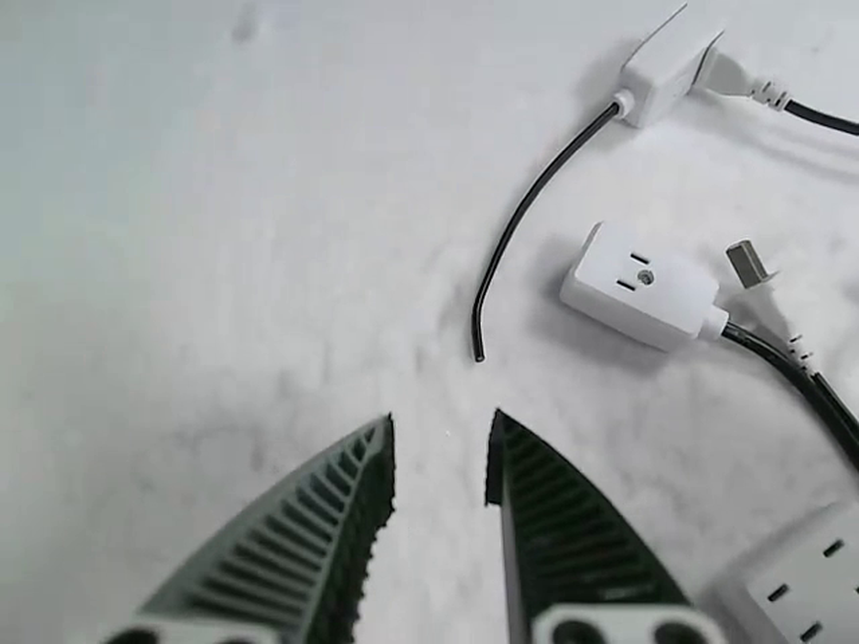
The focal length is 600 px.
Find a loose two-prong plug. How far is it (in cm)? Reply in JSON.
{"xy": [748, 263], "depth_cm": 21.7}
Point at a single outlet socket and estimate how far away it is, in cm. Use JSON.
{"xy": [643, 285], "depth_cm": 21.5}
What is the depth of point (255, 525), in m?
0.095
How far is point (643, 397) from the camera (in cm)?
21.9
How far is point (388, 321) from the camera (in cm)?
23.9
